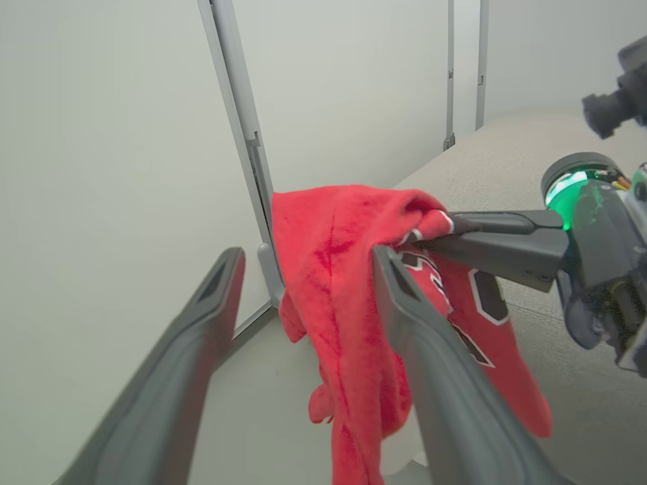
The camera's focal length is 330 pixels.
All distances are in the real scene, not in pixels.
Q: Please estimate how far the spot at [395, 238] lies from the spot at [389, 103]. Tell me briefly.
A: About 107.7 cm apart.
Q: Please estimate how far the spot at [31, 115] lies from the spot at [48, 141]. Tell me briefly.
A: About 3.8 cm apart.
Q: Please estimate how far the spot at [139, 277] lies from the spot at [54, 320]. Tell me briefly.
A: About 14.0 cm apart.
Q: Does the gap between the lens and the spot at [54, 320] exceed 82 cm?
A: no
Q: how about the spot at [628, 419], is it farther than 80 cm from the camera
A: no
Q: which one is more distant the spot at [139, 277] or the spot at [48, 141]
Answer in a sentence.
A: The spot at [139, 277] is the farther one.
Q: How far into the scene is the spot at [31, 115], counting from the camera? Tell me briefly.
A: Around 42.2 cm.
